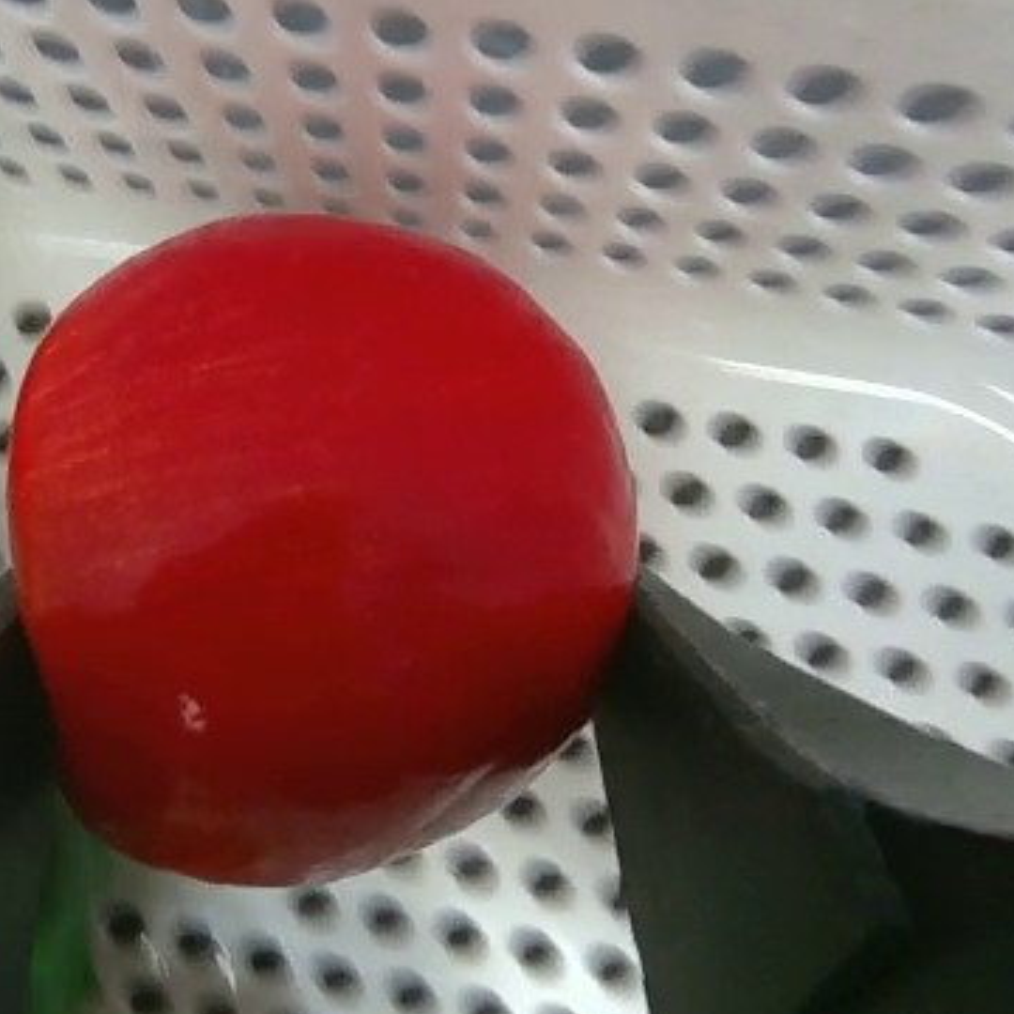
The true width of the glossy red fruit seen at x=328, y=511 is 6.3 centimetres.
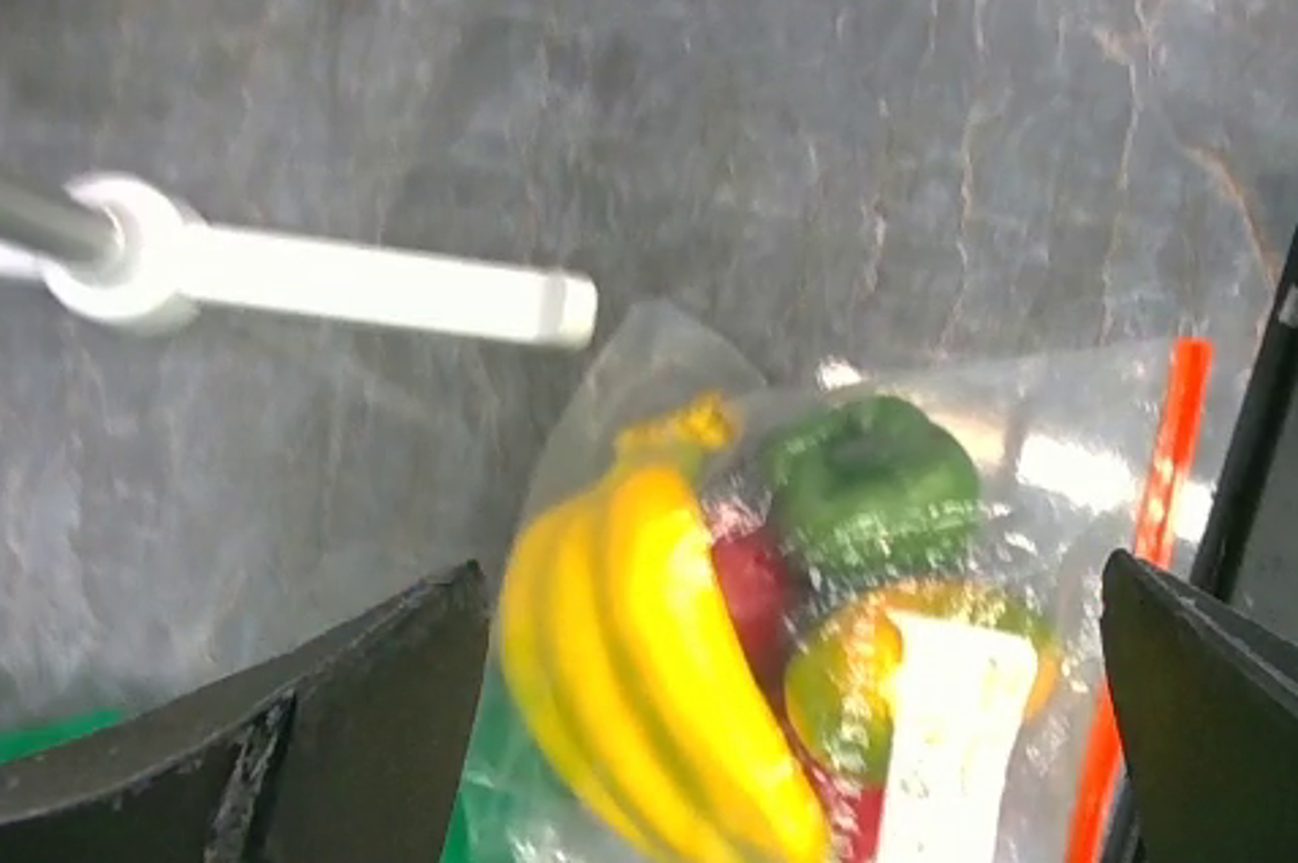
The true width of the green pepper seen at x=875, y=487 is 7.4 centimetres.
